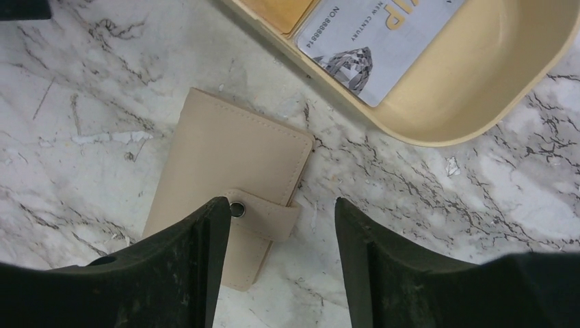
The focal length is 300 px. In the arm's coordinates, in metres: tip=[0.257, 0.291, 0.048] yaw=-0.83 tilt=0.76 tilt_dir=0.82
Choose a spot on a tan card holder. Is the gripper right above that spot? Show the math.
Tan card holder: at (238, 154)
Going straight down, the gripper lands at: (285, 194)
Gap right in the image ≈ -0.026 m
Gap up in the image ≈ 0.024 m
Image right, in the arm's axes = (cos(yaw), sin(yaw)) = (cos(-0.83), sin(-0.83)) = (0.675, -0.738)
Image up, in the arm's axes = (-sin(yaw), cos(yaw)) = (0.738, 0.675)
Move = gap right × image right + gap up × image up = -0.026 × (0.675, -0.738) + 0.024 × (0.738, 0.675) = (0.000, 0.035) m
New position = tip + move = (0.257, 0.291) + (0.000, 0.035) = (0.257, 0.326) m
Length of the move = √(0.000² + 0.035²) = 0.035 m
Lined up (within 0.02 m)? 0.035 ≥ 0.02, so no
